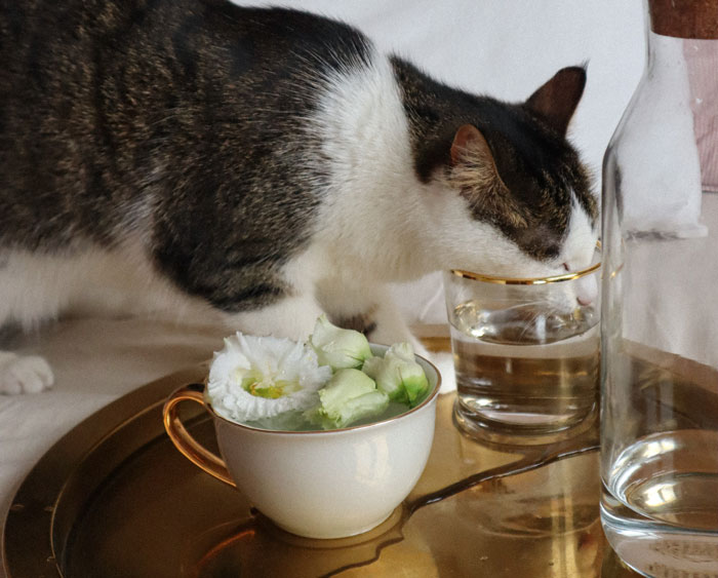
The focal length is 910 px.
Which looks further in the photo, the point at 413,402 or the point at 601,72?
the point at 601,72

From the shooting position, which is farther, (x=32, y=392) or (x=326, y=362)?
(x=32, y=392)

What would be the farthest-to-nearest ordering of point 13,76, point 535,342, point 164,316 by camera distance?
point 164,316 > point 13,76 > point 535,342

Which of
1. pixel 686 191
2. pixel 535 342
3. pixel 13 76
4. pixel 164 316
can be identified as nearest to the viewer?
pixel 686 191

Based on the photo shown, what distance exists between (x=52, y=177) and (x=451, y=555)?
52 cm

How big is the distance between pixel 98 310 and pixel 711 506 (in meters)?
0.73

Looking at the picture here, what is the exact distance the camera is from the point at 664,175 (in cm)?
48

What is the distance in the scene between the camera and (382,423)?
484mm

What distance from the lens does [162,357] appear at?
0.91 m

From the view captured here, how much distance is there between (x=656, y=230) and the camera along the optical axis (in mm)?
497

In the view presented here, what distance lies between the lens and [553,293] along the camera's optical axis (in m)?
0.67

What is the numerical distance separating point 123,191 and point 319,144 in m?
0.18

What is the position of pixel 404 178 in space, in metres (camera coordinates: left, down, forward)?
(-0.04, -0.09, 0.78)

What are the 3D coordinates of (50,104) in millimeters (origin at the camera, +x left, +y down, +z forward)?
(279, -167, 821)

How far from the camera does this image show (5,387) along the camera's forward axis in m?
0.83

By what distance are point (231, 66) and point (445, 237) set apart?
0.24 meters

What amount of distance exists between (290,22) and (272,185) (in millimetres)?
166

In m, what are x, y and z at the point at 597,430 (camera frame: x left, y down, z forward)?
(-0.18, 0.10, 0.67)

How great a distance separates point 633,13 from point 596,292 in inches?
24.3

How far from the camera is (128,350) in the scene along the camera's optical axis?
0.93m

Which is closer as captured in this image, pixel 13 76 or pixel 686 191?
pixel 686 191

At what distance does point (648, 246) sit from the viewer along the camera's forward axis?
505 mm

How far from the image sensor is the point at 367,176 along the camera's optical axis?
2.57 feet
